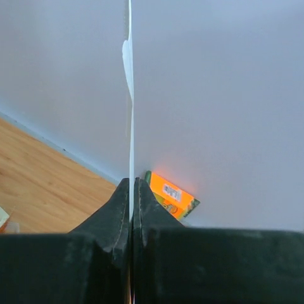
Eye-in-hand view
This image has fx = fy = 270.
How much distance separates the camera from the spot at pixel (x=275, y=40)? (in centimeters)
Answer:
47.9 cm
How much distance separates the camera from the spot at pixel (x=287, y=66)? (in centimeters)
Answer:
49.9 cm
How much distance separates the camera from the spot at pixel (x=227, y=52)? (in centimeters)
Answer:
50.2 cm
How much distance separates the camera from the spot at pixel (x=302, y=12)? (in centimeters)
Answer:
44.9 cm
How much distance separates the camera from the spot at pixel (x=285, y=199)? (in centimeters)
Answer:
66.6 cm
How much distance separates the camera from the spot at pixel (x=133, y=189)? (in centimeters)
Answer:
11.8 cm
